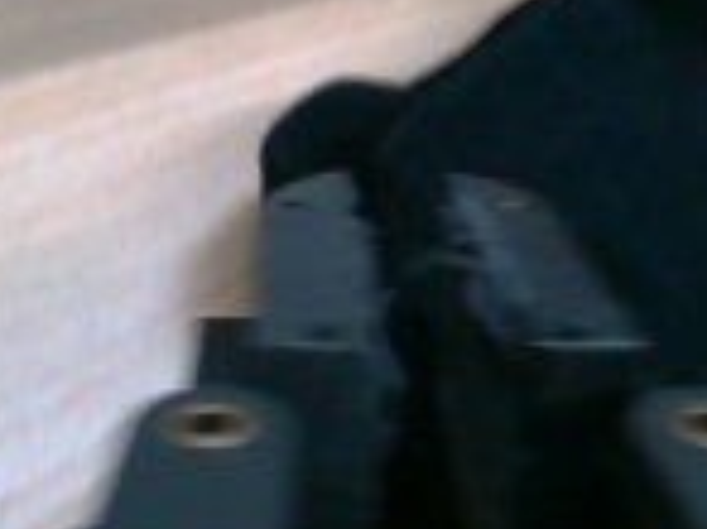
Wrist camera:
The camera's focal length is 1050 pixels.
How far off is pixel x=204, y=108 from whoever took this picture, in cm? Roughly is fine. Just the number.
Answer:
15
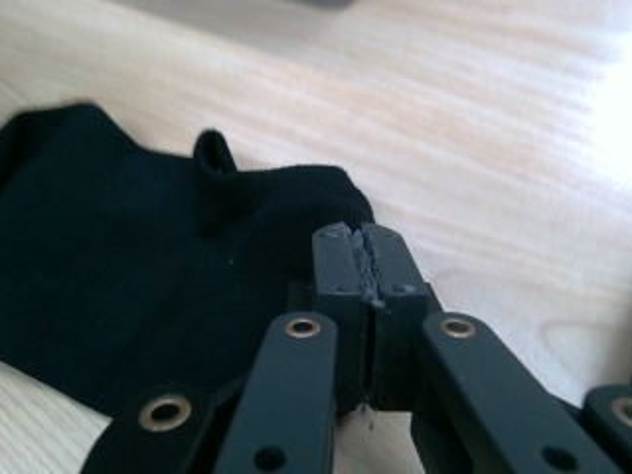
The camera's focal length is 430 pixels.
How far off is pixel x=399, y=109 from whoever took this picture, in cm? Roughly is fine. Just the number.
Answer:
16
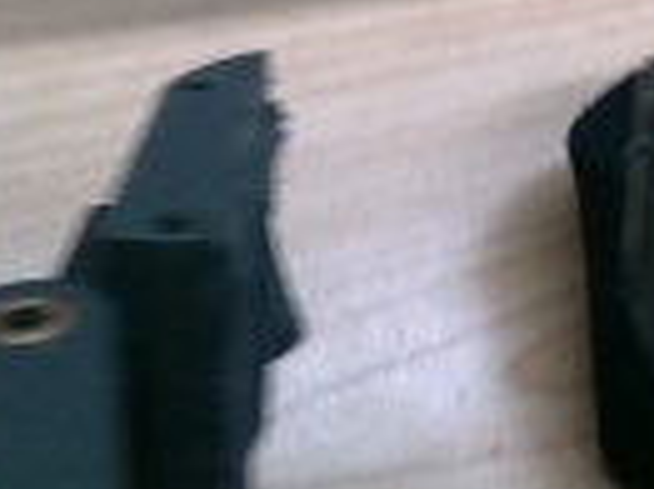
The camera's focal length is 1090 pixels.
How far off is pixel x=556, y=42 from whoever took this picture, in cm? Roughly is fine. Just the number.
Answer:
18
